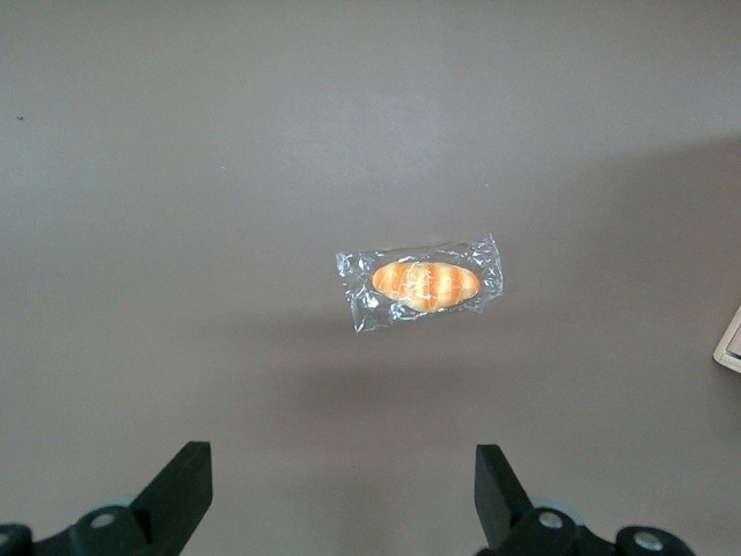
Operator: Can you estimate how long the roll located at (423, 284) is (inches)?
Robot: approximately 5.1 in
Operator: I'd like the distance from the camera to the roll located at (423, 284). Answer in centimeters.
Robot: approximately 53.8 cm
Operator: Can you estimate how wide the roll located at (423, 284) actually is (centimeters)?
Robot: approximately 6.2 cm
